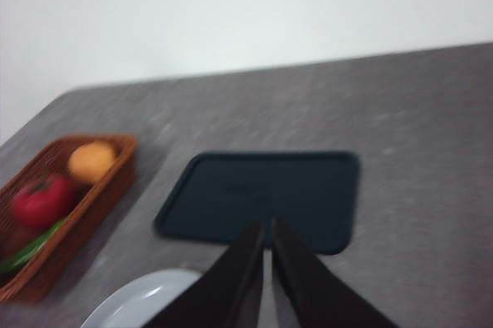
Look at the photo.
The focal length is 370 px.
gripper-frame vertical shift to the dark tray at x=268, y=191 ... 17.4 cm down
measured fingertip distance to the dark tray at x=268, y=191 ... 38.2 cm
